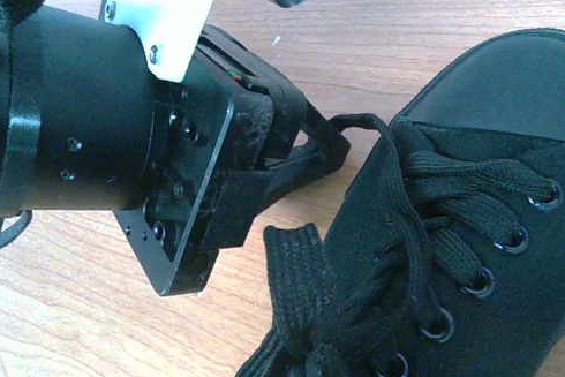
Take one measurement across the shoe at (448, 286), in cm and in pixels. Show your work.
Physical size ≈ 8.0 cm
Edge pixels: (335, 219), (550, 348)
Apparent size = √((550 − 335)² + (348 − 219)²) = 251 px
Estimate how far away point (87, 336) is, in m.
0.236
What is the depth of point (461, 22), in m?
0.223
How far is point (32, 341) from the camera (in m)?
0.251
